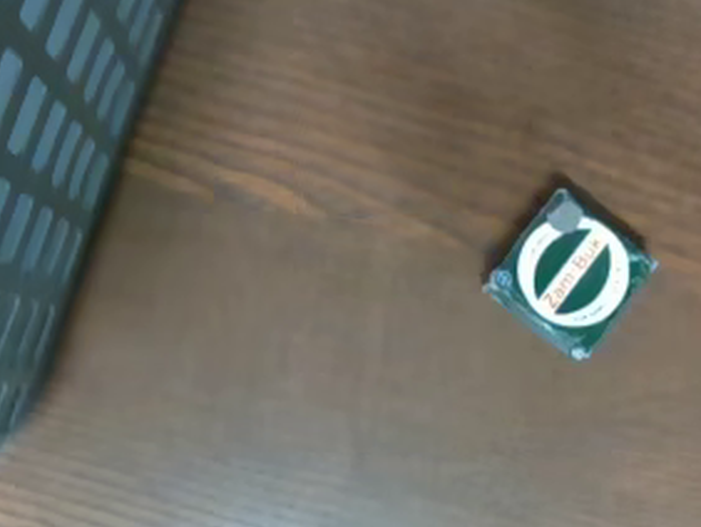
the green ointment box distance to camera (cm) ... 40.4
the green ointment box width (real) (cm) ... 6.4
